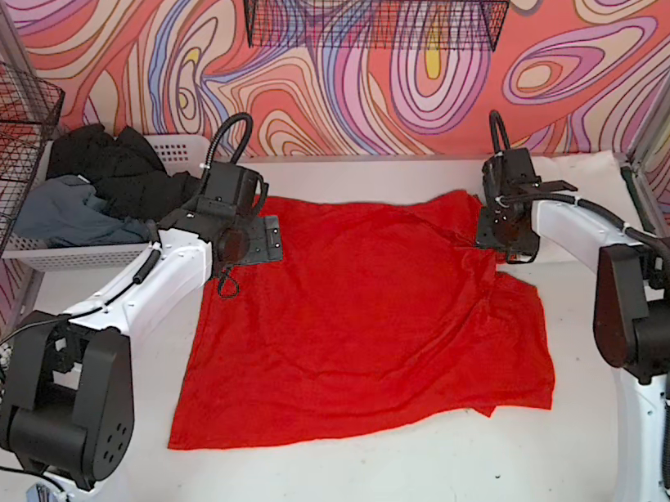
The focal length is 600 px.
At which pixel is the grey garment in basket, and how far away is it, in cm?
(65, 212), 101.0 cm
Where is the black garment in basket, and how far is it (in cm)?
(127, 172), 107.9 cm
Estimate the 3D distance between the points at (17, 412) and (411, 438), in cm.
56.5
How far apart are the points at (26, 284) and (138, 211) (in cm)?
29.2
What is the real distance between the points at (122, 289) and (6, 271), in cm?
63.5
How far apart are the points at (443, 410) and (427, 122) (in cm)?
59.1
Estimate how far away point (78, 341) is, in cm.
50.8
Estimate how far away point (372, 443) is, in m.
0.873
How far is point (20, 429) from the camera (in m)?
0.484
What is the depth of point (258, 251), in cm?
85.6
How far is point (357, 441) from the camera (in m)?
0.874
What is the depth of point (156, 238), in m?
0.637
